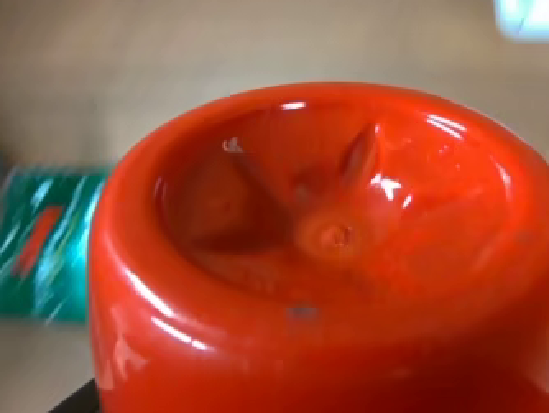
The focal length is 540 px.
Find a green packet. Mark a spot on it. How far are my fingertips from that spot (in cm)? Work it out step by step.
Where the fingertips would meet: at (328, 377), depth ≈ 9.5 cm
Green packet: at (30, 278), depth ≈ 44.0 cm
Forward = object depth − fingertip depth = 44.0 − 9.5 = 34.5 cm
Right of the fingertips ≈ -24.8 cm
Down from the fingertips ≈ 4.6 cm
Total distance = √(forward² + right² + down²) = √(34.5² + (-24.8)² + 4.6²) = 42.7 cm
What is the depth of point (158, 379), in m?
0.061
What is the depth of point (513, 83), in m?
0.347
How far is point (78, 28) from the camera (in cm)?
59.0
